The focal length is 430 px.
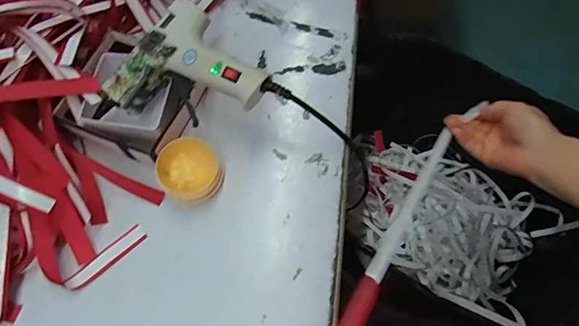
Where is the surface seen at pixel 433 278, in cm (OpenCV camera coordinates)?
(23.0, 18.4, 70.8)

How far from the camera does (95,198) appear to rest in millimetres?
369

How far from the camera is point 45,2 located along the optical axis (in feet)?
1.305

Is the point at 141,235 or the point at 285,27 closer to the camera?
the point at 141,235

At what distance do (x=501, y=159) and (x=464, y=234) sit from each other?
312 mm

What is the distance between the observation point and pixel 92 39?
401 mm

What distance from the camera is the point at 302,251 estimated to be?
0.357 metres

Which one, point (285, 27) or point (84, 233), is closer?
point (84, 233)

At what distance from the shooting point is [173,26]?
367 millimetres

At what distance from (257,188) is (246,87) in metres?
0.089

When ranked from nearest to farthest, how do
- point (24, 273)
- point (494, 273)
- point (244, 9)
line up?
point (24, 273) < point (244, 9) < point (494, 273)

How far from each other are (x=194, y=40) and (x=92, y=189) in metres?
0.156

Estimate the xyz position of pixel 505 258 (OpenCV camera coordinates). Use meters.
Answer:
(0.390, 0.172, 0.804)

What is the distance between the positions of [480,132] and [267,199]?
279 mm

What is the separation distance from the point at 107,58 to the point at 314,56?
0.198 m

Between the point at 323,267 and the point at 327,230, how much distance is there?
0.030 meters

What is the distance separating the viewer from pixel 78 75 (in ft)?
1.245

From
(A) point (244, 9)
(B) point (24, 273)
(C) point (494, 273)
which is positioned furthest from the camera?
(C) point (494, 273)

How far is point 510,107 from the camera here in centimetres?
46.5

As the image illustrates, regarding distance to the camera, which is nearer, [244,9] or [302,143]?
[302,143]

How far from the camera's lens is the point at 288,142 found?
39.6 cm

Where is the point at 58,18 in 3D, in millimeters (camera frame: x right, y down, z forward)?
(-219, -137, 402)

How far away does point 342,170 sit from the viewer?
38.4cm
